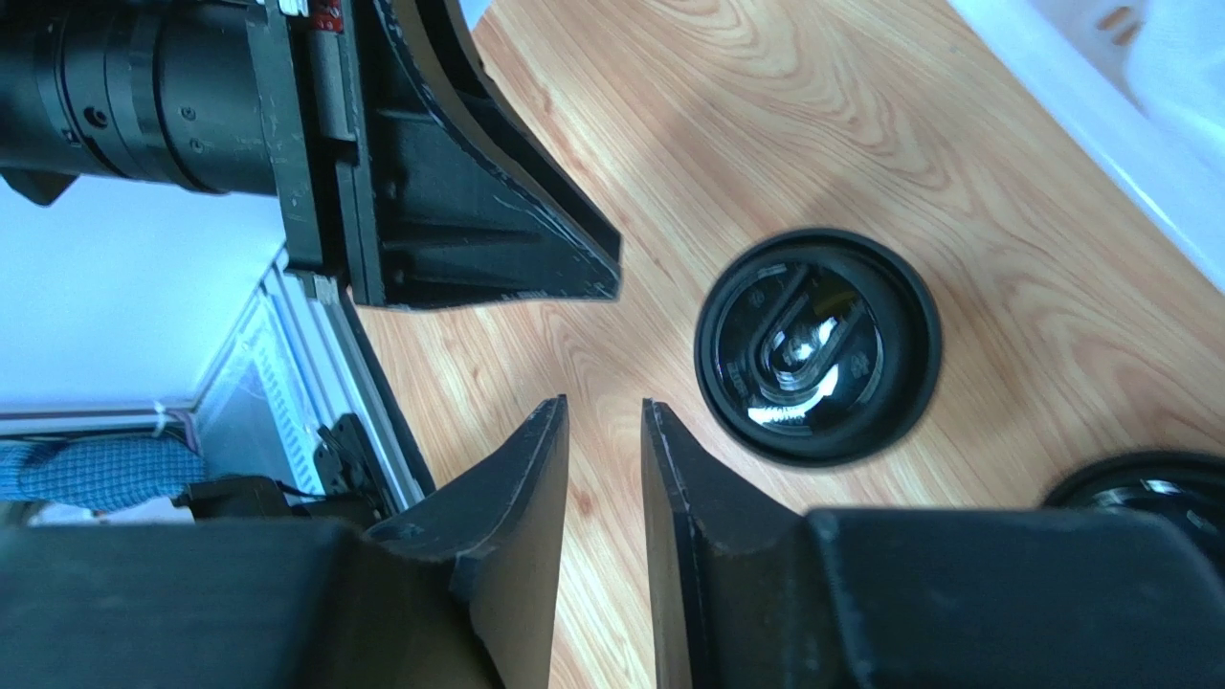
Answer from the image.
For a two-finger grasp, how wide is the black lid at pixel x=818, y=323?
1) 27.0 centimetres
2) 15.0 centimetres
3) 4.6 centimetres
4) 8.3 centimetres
4) 8.3 centimetres
